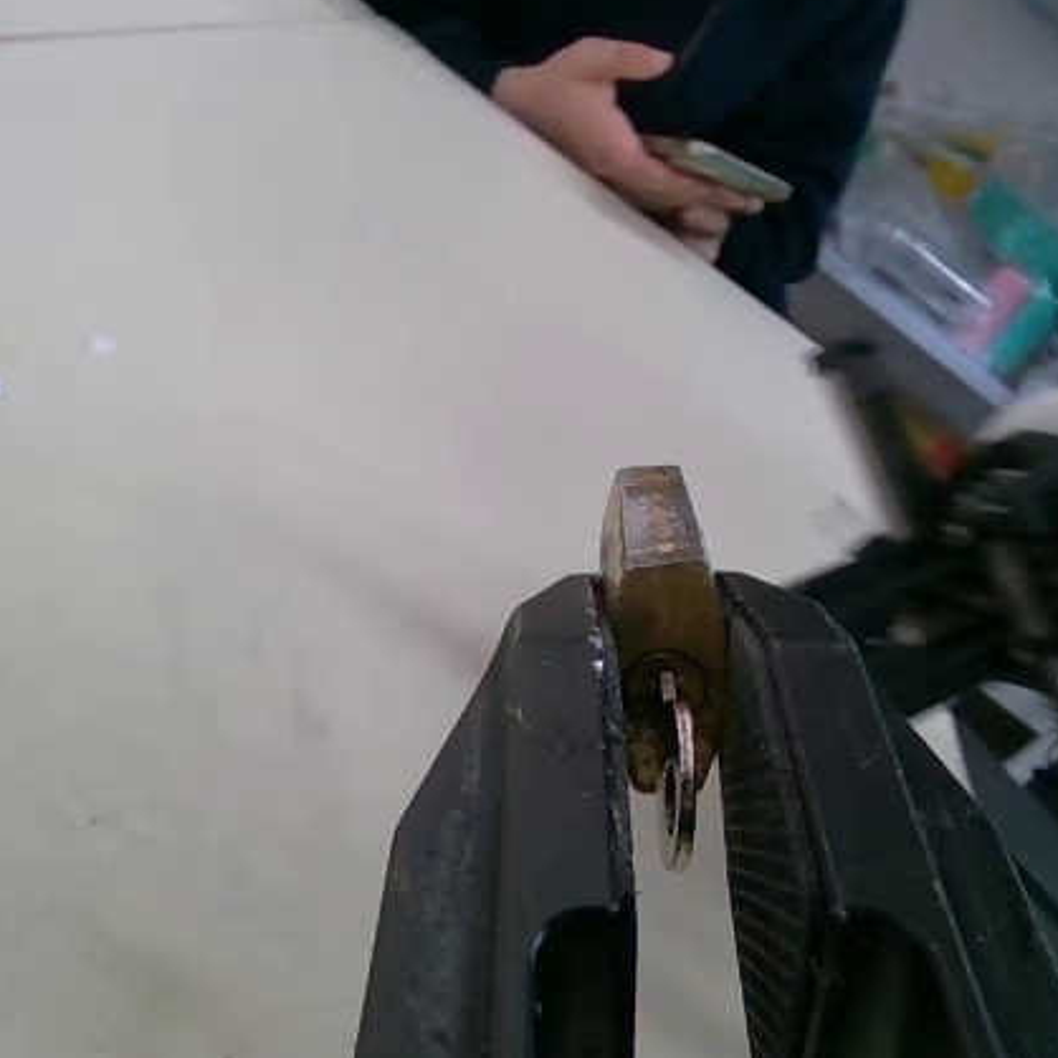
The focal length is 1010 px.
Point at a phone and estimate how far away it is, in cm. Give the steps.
Location: (704, 160)
Edge pixels: (649, 139), (790, 195)
Span in pixels = sqrt((790 - 649)^2 + (195 - 139)^2) = 152 px
True span ≈ 9.6 cm
Distance = focal length * true span / span in pixels = 1010 * 9.6 / 152 = 63.8 cm
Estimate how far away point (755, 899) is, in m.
0.071
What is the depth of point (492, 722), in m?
0.074
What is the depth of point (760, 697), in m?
0.077
